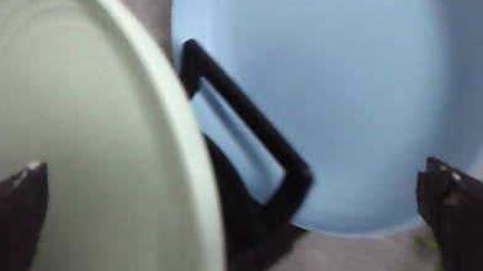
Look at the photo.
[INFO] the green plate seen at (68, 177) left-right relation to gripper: left
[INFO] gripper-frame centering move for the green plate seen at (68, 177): left 69 millimeters, down 52 millimeters
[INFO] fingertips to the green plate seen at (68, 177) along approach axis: 85 millimeters
